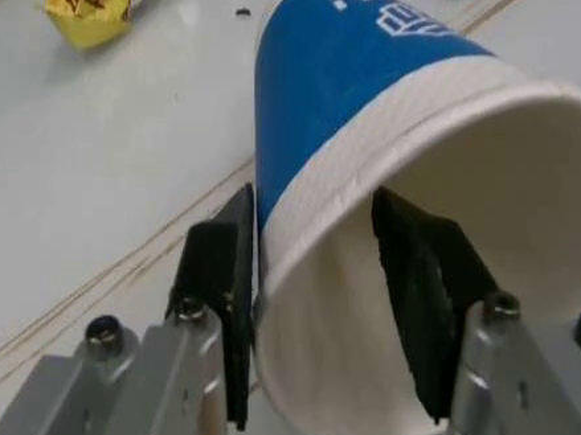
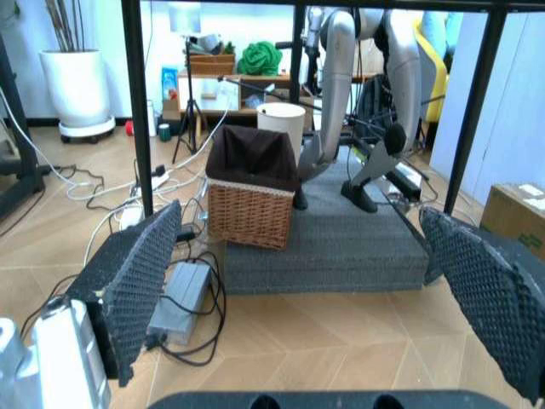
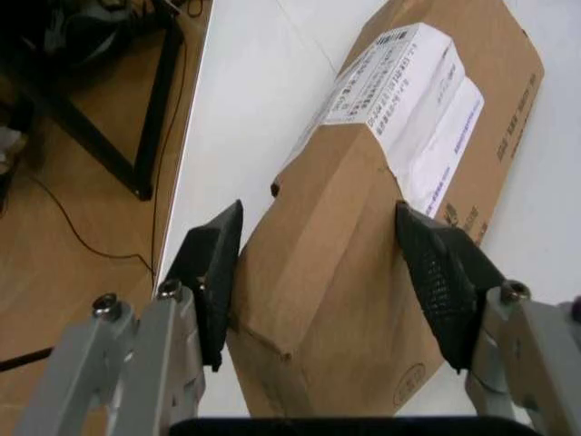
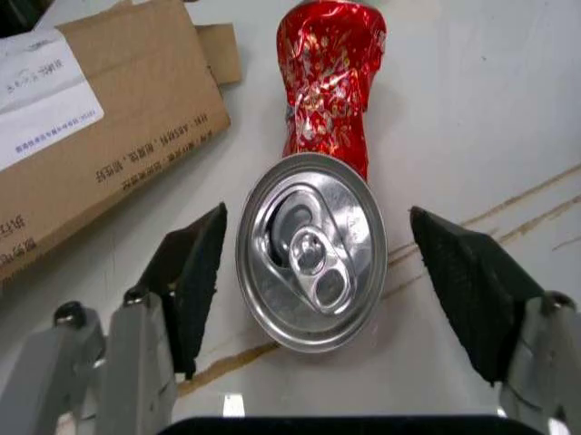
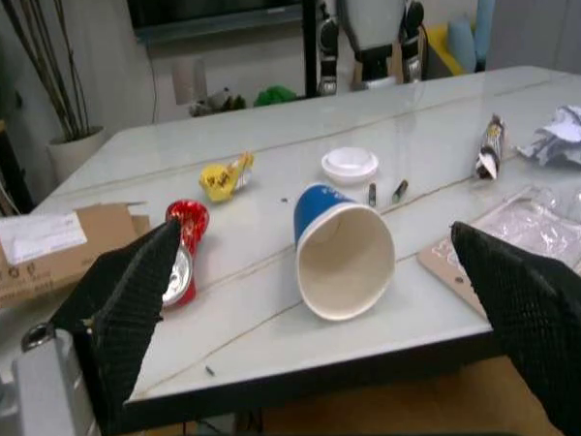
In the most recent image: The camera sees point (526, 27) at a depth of 158.1 cm.
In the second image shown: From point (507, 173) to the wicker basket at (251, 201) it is 147.0 cm.
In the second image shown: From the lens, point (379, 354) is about 86.4 cm away.
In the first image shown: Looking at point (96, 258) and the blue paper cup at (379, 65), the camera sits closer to the blue paper cup at (379, 65).
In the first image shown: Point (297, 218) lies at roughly 10.0 cm from the camera.
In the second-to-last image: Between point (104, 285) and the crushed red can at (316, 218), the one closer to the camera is the crushed red can at (316, 218).
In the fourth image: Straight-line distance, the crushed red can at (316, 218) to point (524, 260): 8.9 cm.
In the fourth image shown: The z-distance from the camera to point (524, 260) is 12.0 cm.
